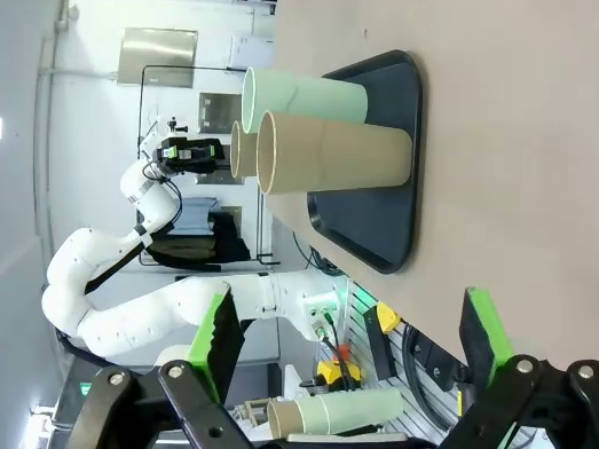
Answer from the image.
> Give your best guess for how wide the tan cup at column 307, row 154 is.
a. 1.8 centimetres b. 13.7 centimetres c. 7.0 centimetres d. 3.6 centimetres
c
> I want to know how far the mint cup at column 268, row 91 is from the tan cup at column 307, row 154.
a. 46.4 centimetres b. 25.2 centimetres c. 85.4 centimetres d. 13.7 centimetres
d
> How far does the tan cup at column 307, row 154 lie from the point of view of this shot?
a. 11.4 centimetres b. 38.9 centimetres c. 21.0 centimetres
b
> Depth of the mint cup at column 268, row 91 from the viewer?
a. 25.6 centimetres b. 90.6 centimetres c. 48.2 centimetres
c
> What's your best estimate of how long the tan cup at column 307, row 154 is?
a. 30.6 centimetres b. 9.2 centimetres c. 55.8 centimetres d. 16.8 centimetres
d
